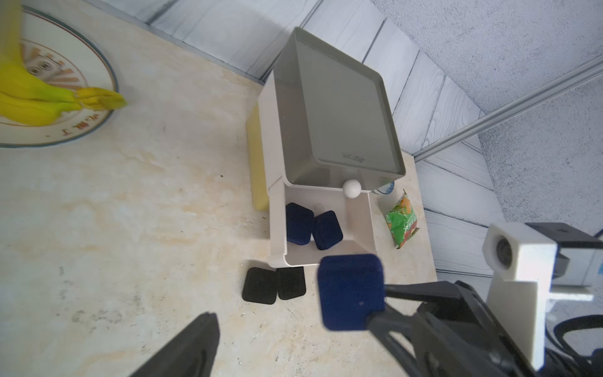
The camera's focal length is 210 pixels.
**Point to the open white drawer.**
(360, 225)

